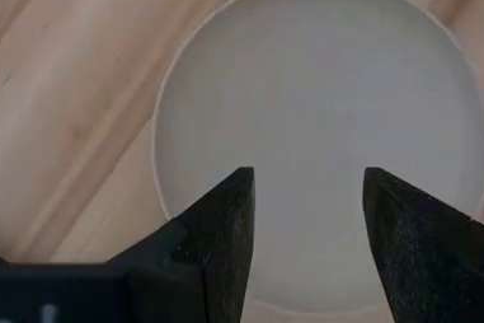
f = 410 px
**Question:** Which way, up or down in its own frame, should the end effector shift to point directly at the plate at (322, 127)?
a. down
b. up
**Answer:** a.

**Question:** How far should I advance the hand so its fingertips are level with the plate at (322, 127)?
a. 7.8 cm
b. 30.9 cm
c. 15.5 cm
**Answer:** c.

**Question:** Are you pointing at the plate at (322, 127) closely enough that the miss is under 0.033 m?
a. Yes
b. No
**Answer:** b.

